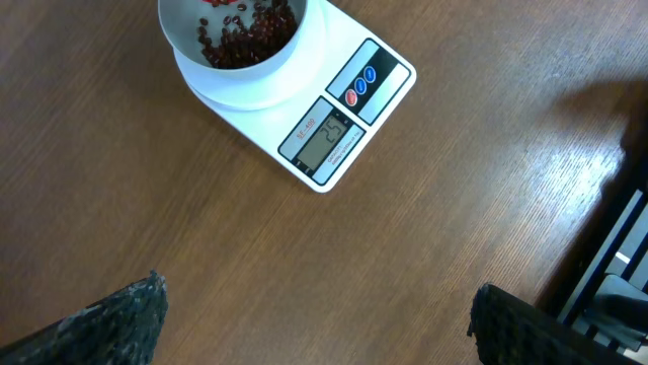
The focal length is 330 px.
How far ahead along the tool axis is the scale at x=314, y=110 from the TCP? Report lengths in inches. Looks like 9.4 in.
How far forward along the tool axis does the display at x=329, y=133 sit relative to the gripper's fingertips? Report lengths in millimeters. Around 230 mm to go.
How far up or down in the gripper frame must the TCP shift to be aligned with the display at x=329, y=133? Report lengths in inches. Move 0.9 in down.
